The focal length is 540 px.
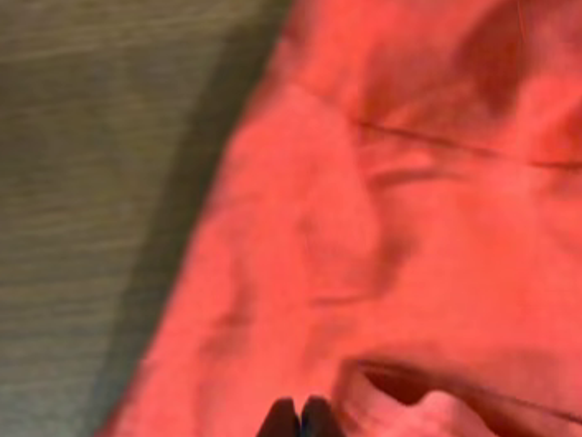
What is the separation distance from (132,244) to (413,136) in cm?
9.7

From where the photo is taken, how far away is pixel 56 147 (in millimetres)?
171

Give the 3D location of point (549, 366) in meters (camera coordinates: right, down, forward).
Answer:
(0.090, 0.051, 0.180)

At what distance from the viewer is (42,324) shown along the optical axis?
0.175m

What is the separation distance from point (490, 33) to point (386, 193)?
6.1cm

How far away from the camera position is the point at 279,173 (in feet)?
0.561

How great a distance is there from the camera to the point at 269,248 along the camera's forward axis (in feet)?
0.564

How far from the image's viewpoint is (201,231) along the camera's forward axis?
17.2cm

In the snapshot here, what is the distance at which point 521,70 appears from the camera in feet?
0.554

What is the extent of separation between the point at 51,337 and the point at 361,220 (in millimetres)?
108

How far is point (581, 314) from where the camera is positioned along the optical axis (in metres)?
0.179

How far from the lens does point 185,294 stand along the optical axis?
0.567ft

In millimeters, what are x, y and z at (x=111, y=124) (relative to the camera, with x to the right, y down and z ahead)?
(-56, -29, 171)

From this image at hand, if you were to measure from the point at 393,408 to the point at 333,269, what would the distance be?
0.167ft

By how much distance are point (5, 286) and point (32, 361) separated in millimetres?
26

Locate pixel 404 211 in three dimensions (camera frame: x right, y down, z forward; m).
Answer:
(0.037, -0.002, 0.172)

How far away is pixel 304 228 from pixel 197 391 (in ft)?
0.211

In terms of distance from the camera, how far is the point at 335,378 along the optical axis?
0.177 m
